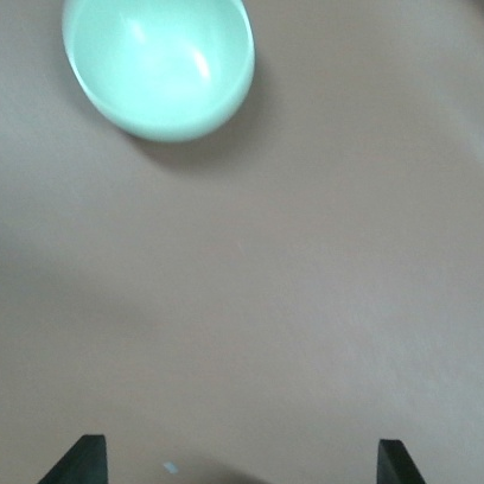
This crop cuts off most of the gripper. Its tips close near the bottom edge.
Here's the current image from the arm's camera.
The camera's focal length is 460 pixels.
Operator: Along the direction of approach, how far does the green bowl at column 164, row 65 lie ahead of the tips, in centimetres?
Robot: Around 23.6 centimeters.
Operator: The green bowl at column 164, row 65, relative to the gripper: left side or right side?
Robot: Left.
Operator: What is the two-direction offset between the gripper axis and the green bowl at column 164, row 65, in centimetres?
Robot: Left 8.0 centimeters / up 22.9 centimeters.
